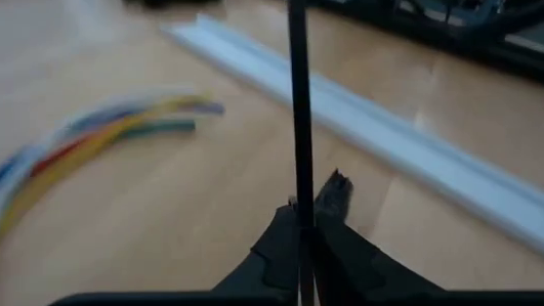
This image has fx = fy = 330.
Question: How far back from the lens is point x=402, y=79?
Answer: about 13.7 inches

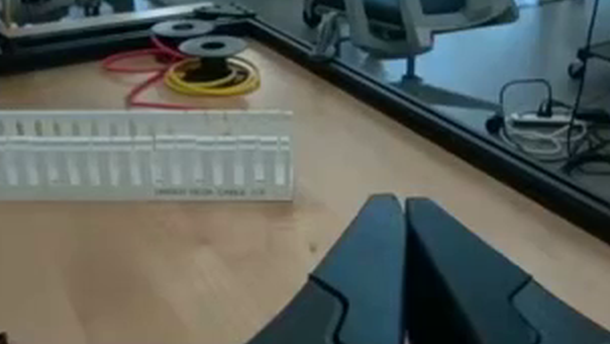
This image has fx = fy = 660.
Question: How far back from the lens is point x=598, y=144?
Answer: about 88.9 inches

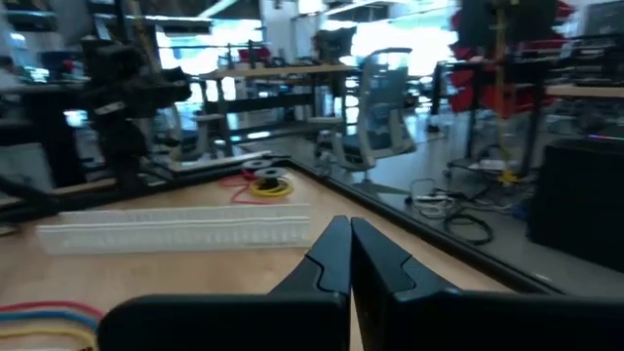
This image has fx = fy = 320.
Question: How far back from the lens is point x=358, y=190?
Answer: about 23.8 inches

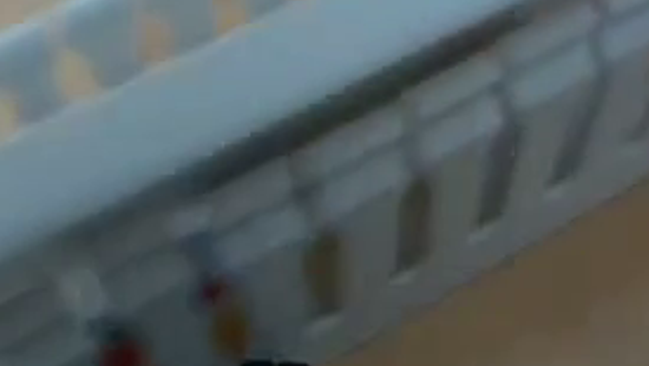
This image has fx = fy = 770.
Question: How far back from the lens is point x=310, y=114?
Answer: about 3.2 inches

